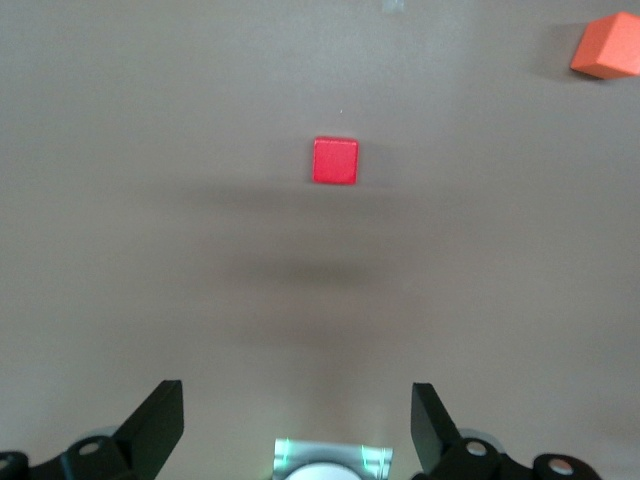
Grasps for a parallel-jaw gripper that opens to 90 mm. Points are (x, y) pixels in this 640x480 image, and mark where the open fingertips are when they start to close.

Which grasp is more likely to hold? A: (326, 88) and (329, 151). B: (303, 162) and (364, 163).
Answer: B

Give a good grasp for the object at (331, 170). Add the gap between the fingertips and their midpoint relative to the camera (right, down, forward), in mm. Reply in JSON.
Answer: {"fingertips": [[304, 158], [363, 159]], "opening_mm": 70, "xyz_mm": [13, -101, 459]}

